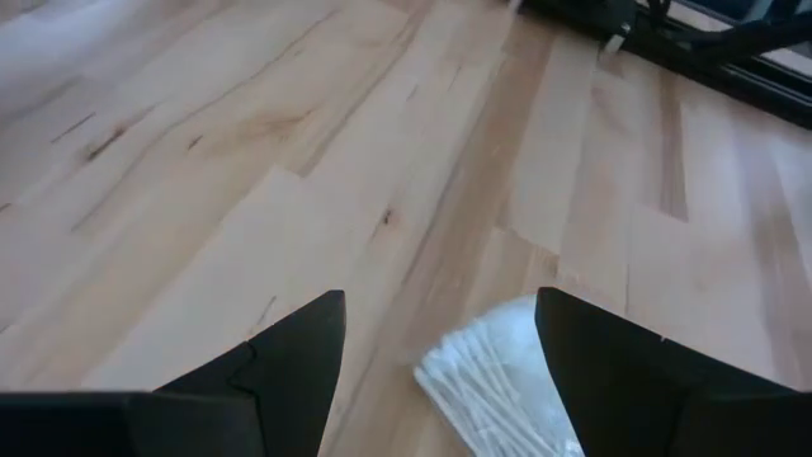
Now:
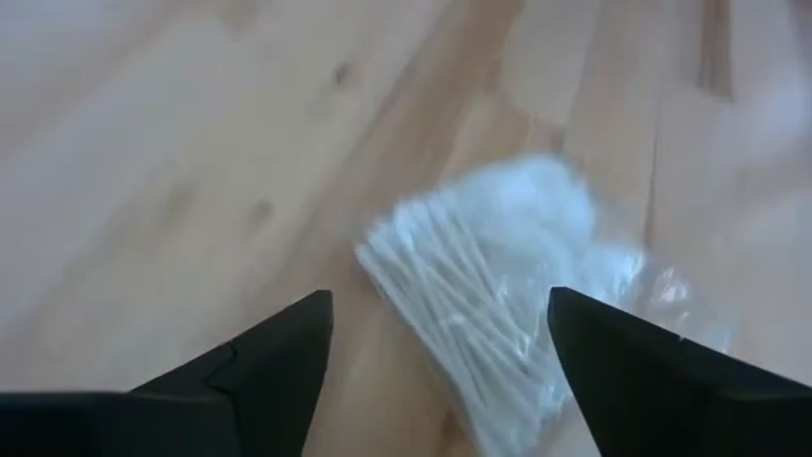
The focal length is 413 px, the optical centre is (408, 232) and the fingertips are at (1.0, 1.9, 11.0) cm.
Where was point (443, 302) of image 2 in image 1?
[480, 414]
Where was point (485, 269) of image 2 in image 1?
[509, 388]
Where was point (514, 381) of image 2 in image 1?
out of view
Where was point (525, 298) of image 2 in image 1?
[540, 411]
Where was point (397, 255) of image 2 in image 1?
[445, 377]
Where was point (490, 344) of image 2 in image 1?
[516, 447]
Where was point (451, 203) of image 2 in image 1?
[482, 335]
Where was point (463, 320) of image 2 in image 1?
[496, 428]
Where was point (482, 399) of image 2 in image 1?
out of view
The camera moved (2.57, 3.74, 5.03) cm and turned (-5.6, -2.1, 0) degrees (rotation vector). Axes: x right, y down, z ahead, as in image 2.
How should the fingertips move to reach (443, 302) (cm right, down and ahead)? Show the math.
Match in image 1: (480, 414)
Lens distortion: small
Without the rotation = (480, 414) rotated by (5.6, 2.1, 0) degrees = (493, 369)
Parallax in y = 369 - 302 = 67 px
Pixels from centre = 369 - 232 = 137 px
Depth = (focal length · move down - pixels from centre · move ahead) / parallax = (413 · 3.74 - 137 · 5.03) / 67 = (1544.62 - 689.11) / 67 = 855.51 / 67 = 12.8 cm
Right of the camera = (x - centre x) · depth / focal length = (443 - 408) · 12.8 / 413 = 1.1 cm
Down from the camera = (y - centre y) · depth / focal length = (302 - 232) · 12.8 / 413 = 2.2 cm
From the fingertips = (right, down, depth) - fingertips = (1.1, 2.2, 12.8) - (1.0, 1.9, 11.0) = (0.1, 0.3, 1.8) cm
Would the fingertips close on that exact spot? no
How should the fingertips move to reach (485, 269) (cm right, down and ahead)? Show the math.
Match in image 1: (509, 388)
Lens distortion: small
Without the rotation = (509, 388) rotated by (5.6, 2.1, 0) degrees = (522, 345)
Parallax in y = 345 - 269 = 76 px
Pixels from centre = 345 - 232 = 113 px
Depth = (focal length · move down - pixels from centre · move ahead) / parallax = (413 · 3.74 - 113 · 5.03) / 76 = (1544.62 - 568.39) / 76 = 976.23 / 76 = 12.8 cm
Right of the camera = (x - centre x) · depth / focal length = (485 - 408) · 12.8 / 413 = 2.4 cm
Down from the camera = (y - centre y) · depth / focal length = (269 - 232) · 12.8 / 413 = 1.1 cm
From the fingertips = (right, down, depth) - fingertips = (2.4, 1.1, 12.8) - (1.0, 1.9, 11.0) = (1.4, -0.8, 1.8) cm
Would the fingertips close on that exact spot? no
